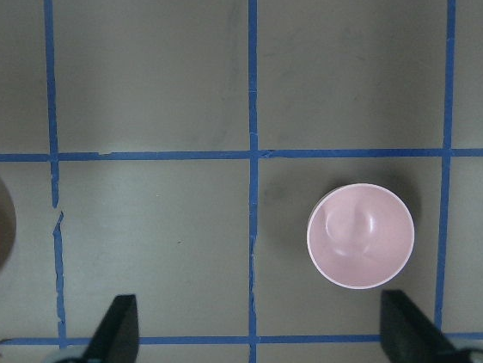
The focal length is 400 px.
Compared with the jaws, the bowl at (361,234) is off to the right.
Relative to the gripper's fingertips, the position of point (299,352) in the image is lower.
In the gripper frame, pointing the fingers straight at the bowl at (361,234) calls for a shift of 150 mm to the right and 70 mm down.
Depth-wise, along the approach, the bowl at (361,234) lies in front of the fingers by 325 mm.
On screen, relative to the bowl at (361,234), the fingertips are lower.
